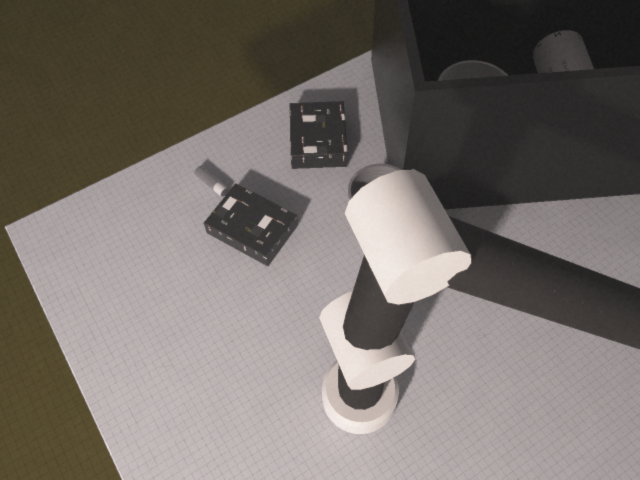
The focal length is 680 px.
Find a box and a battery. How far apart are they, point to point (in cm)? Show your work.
Box: pixel (251, 224), depth ~ 80.6 cm
Battery: pixel (211, 181), depth ~ 85.2 cm
Offset in the image plane ~ 7.8 cm
Depth offset = 85.2 - 80.6 = 4.6 cm
Total distance = sqrt(offset in the image plane**2 + depth offset**2) = sqrt(7.8**2 + 4.6**2) = 9.1 cm
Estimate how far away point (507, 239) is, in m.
0.466
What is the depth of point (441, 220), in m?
0.422
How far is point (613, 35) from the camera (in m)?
0.953
